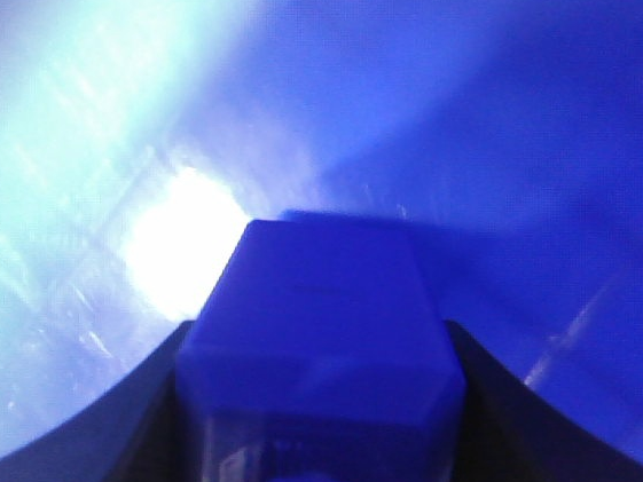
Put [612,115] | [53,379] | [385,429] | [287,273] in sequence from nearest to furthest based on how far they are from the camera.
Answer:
[385,429] < [287,273] < [612,115] < [53,379]

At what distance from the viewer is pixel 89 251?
182 millimetres

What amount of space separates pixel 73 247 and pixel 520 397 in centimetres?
14.3

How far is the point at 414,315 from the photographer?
0.113 m

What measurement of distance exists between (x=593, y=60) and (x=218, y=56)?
110 mm

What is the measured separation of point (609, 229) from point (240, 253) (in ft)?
0.355

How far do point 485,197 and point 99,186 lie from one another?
12.0 centimetres

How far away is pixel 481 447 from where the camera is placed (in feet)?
0.305

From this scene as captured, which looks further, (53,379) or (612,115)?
(53,379)

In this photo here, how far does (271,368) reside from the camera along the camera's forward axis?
3.90 inches

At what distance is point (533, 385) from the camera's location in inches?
6.72

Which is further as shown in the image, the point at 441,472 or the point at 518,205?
the point at 518,205

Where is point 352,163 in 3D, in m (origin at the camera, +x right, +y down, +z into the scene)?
(0.009, -0.024, 0.172)

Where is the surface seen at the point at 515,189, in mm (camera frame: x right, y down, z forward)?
(58, -15, 170)

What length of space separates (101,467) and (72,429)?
10 millimetres

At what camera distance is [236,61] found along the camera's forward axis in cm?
17.3

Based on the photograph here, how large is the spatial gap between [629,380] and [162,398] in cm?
13.7

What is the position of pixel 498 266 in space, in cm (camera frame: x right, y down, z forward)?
(5.3, 0.8, 17.1)

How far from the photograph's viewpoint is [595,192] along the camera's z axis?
0.167 metres

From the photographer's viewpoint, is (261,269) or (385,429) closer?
(385,429)

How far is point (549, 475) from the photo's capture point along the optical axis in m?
0.081

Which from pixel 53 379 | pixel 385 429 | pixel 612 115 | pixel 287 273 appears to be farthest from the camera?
pixel 53 379

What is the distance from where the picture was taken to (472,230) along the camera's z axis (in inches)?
6.75
